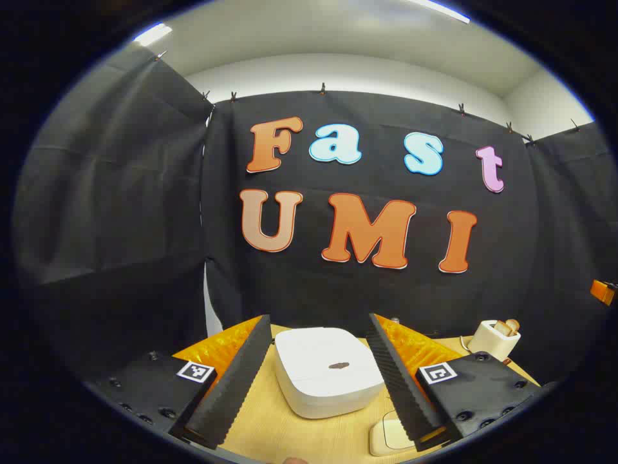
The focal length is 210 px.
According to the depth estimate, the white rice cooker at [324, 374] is 31.9 centimeters from the camera.
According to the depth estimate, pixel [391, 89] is 79.2 centimeters from the camera.
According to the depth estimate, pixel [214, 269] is 102.8 centimeters from the camera.
